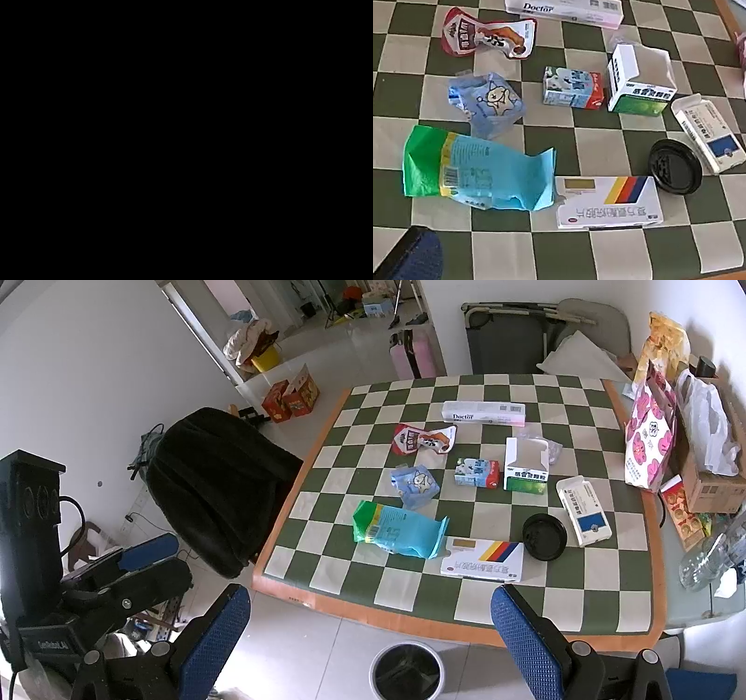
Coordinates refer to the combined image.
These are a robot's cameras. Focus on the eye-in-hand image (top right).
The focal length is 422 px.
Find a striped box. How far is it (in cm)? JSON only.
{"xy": [609, 203], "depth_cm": 56.1}
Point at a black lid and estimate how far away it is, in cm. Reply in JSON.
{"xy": [675, 165], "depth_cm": 63.4}
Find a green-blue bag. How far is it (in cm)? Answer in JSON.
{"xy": [470, 169], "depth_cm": 48.4}
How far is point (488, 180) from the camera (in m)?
0.485
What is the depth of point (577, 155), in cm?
59.4
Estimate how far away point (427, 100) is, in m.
0.560
